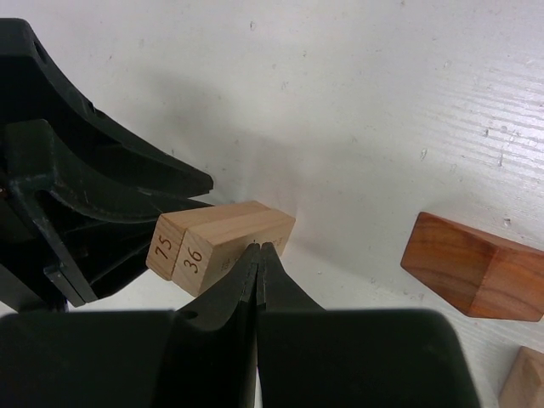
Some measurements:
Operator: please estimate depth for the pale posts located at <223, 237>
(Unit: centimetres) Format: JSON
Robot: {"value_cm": 13}
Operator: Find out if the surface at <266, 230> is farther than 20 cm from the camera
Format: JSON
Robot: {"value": false}
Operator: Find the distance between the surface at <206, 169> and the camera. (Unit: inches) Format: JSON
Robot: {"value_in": 8}
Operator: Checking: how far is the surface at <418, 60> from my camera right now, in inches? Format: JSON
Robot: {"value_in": 6}
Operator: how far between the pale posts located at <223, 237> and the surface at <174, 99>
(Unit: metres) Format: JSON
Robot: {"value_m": 0.13}
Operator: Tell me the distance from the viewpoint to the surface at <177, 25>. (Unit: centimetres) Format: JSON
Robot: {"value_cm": 21}
